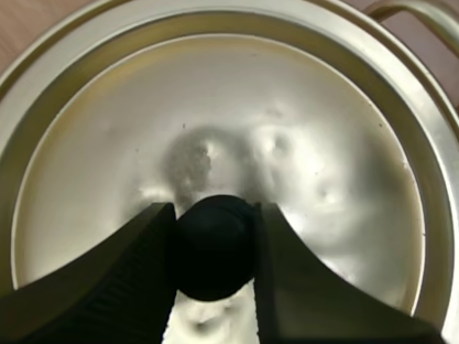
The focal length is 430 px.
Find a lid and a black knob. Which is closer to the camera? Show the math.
Lid: pixel (232, 114), depth ≈ 14.9 cm
Black knob: pixel (215, 250), depth ≈ 11.4 cm
Compare the depths: 11.4 < 14.9
Answer: black knob
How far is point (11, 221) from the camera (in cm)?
14.2
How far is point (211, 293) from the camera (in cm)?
11.6
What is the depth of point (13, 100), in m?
0.138
